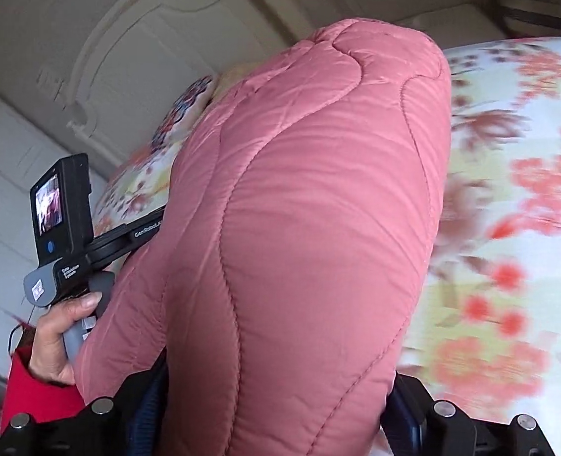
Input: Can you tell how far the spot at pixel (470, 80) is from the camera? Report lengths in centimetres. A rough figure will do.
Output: It's about 23 centimetres away.
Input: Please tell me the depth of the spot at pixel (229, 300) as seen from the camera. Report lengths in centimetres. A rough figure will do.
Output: Its depth is about 8 centimetres.
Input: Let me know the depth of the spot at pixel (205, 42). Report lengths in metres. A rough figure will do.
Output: The spot at pixel (205, 42) sits about 1.00 metres away.
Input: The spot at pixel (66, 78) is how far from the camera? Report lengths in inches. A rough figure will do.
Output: About 49 inches.
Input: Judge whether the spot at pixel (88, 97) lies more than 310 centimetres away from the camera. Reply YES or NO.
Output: NO
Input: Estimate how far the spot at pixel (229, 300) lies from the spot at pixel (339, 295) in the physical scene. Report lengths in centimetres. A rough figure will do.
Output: Just about 3 centimetres.
